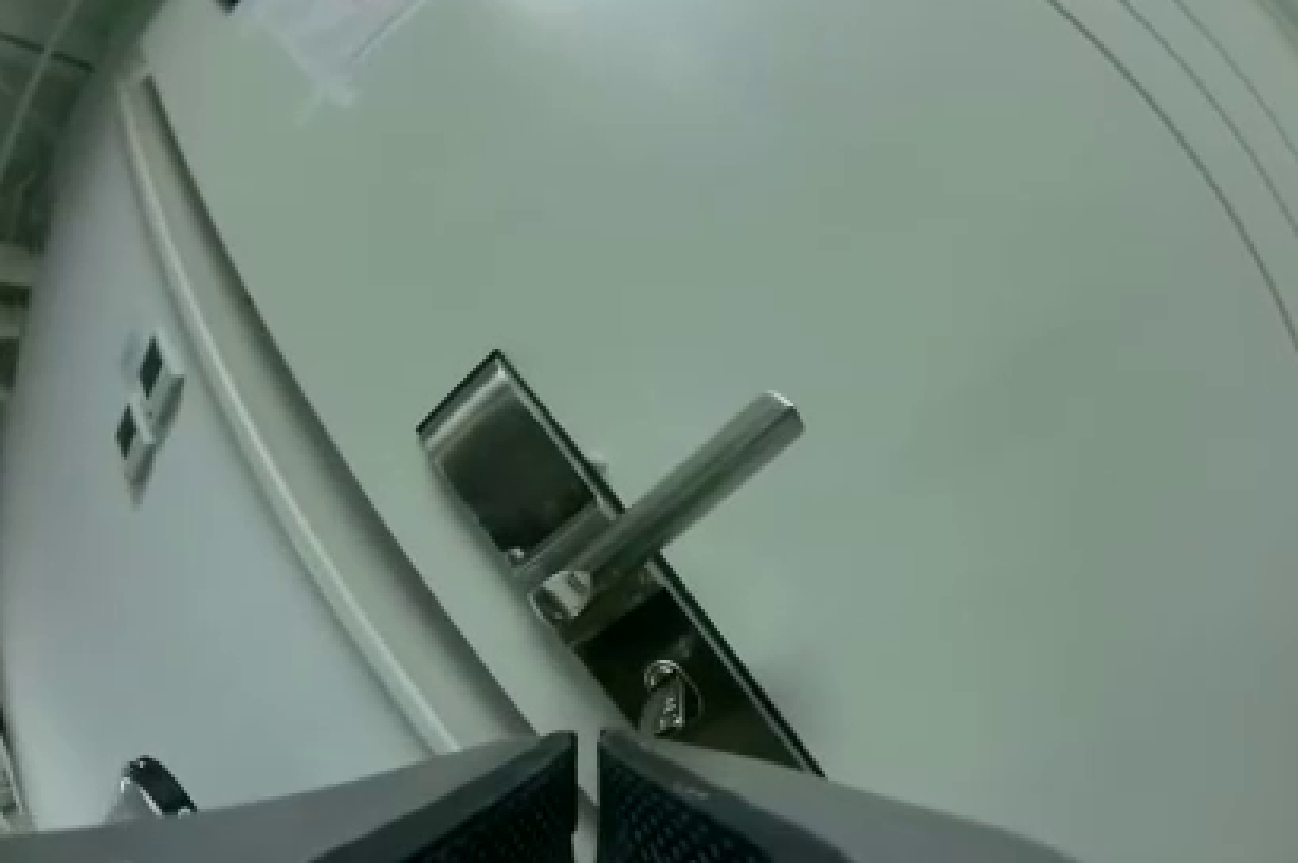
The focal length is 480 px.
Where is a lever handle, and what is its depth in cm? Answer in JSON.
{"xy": [763, 429], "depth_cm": 16.7}
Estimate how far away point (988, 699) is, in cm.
20.7
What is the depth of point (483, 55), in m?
0.245
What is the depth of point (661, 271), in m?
0.233
